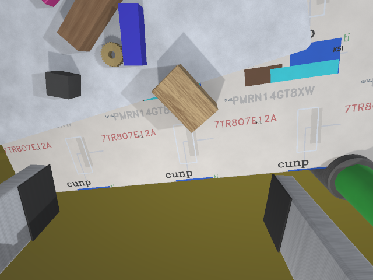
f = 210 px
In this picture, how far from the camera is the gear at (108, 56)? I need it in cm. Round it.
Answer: The depth is 36 centimetres.
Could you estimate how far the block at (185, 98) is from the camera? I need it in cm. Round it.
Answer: Roughly 33 centimetres.
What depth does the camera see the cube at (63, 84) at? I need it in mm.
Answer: It's 356 millimetres away.
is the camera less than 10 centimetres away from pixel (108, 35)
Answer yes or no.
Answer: No
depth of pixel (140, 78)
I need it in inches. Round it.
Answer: About 15 inches from the camera.
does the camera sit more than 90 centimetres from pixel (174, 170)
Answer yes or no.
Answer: No
